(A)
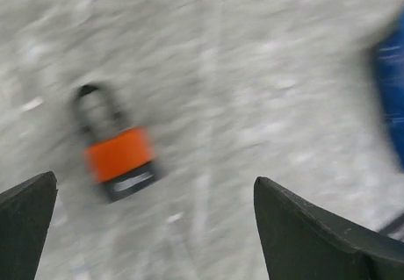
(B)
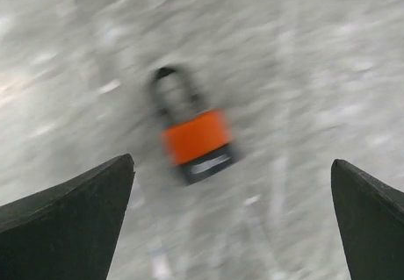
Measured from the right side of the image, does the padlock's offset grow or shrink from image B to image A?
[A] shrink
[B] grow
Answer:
B
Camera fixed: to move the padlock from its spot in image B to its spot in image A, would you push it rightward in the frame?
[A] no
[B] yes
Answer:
A
